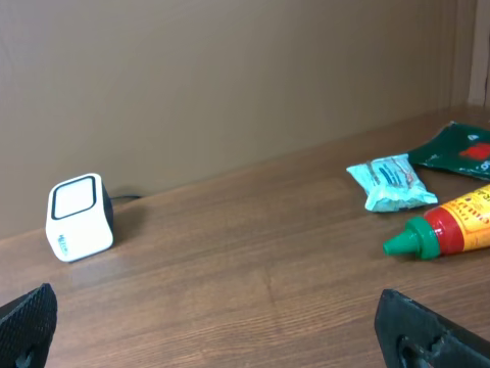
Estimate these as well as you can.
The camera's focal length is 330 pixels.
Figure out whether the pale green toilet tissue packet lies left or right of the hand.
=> right
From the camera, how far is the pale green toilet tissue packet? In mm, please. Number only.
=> 412
